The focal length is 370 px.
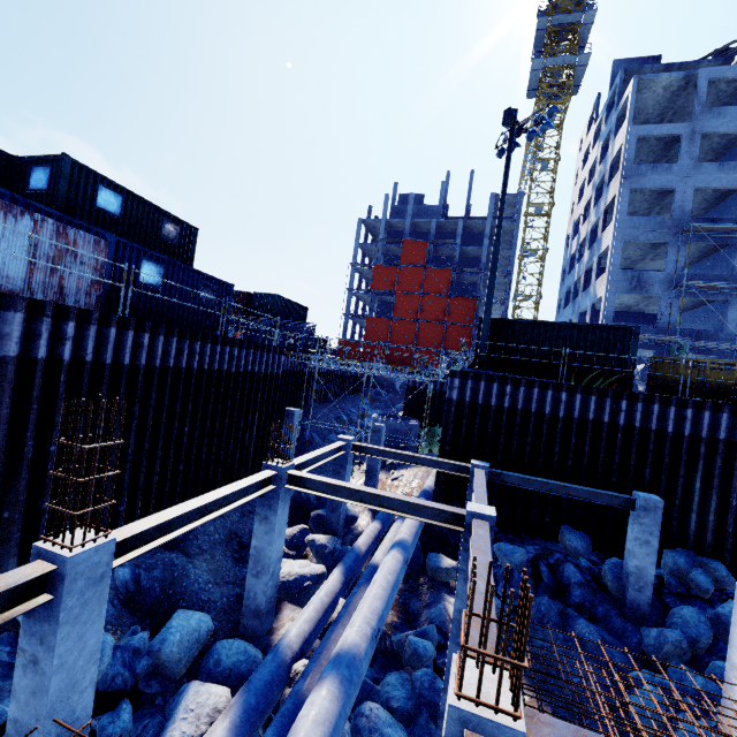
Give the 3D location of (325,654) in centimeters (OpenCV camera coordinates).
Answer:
(-87, 574, 739)

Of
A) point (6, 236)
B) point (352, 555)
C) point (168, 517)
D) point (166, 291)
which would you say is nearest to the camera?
point (168, 517)

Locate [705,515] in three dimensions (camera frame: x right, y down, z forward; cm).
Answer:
(1165, 508, 1274)

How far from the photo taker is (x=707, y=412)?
1279 centimetres

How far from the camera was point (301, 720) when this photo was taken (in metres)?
5.33

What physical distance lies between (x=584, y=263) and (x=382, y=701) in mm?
38549

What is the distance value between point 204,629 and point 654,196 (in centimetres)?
3887

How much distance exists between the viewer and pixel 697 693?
8.91m

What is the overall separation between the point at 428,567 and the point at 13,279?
1507 cm

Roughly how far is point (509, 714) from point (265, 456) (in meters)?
15.6

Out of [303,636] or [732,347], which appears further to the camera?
[732,347]

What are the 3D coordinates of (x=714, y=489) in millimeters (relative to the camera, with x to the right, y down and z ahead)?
(11870, 4167, 12641)

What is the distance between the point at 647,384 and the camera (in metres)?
15.6

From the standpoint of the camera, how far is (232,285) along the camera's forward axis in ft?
56.2

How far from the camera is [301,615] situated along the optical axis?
8984mm

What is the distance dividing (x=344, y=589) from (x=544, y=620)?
19.4ft

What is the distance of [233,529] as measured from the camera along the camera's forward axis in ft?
45.0

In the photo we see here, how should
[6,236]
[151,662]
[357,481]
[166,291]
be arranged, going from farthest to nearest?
[357,481] → [166,291] → [6,236] → [151,662]

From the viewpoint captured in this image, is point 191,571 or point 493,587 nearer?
point 493,587

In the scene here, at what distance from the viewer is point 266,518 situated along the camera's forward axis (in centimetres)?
917

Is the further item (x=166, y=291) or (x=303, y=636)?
(x=166, y=291)

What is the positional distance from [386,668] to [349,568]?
2.63 metres

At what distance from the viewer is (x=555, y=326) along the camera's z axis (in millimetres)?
15578
